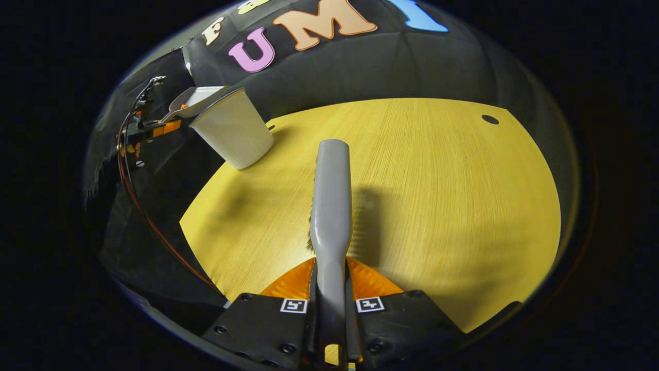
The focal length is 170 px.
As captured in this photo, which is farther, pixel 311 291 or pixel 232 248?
pixel 232 248

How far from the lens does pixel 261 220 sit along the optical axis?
0.242 metres

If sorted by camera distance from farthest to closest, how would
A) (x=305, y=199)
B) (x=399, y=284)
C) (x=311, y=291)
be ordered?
(x=305, y=199) → (x=399, y=284) → (x=311, y=291)

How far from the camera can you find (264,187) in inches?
11.56

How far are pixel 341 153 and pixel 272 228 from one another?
0.160 metres

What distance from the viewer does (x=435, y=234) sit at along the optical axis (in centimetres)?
14.2

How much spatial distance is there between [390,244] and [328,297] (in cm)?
9.6

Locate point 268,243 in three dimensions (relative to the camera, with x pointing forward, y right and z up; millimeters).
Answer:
(208, -87, -85)

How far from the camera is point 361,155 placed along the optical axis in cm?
25.7

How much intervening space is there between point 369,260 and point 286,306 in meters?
0.110

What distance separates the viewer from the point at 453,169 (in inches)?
7.07

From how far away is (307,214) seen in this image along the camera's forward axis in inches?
8.63

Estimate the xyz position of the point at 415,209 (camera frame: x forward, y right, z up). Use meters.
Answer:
(0.169, 0.097, -0.026)

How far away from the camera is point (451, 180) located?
17.1cm

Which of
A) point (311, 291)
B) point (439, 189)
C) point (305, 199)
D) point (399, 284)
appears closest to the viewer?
point (311, 291)

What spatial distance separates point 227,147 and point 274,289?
13.91 inches

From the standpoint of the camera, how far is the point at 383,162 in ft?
0.758

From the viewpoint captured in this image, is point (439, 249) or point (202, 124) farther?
point (202, 124)

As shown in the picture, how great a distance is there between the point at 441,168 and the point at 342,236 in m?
0.180

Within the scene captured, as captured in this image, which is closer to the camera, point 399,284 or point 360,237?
point 399,284

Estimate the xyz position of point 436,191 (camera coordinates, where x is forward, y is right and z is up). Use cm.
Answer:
(17.1, 12.9, -0.3)

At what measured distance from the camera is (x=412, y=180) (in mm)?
194

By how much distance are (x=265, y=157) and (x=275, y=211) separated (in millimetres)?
196
